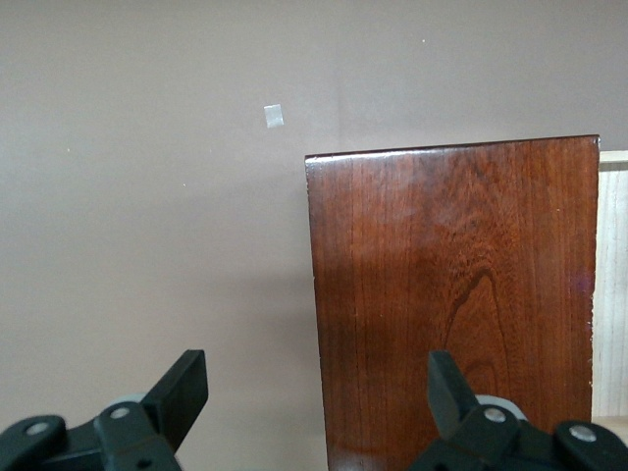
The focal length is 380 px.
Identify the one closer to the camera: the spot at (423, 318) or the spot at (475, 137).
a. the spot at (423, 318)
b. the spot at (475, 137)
a.
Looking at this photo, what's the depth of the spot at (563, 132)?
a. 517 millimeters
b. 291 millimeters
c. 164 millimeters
a.
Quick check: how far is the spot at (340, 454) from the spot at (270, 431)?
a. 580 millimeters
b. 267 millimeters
b.
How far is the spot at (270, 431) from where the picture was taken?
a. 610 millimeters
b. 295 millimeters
a.
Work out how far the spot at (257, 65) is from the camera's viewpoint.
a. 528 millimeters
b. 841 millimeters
a.
